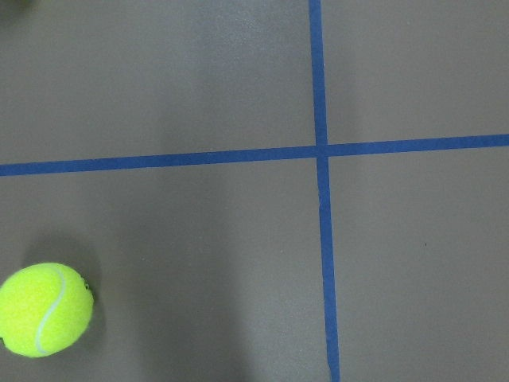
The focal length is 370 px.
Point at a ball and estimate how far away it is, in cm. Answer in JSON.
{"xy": [46, 300], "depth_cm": 25.9}
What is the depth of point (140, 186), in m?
0.317
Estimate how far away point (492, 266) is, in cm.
31.5
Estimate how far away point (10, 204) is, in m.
0.318
